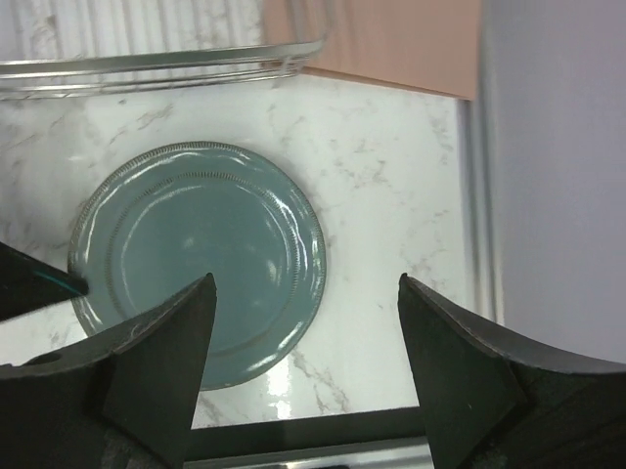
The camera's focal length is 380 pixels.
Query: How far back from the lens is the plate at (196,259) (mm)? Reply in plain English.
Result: 360 millimeters.
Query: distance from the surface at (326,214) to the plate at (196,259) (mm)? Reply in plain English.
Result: I get 133 millimeters.
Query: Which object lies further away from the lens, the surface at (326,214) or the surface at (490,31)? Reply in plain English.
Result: The surface at (490,31) is farther.
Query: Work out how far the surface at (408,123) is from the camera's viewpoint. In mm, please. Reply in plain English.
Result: Close to 400 millimeters.
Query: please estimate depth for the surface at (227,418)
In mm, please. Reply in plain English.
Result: Estimated at 359 millimeters.
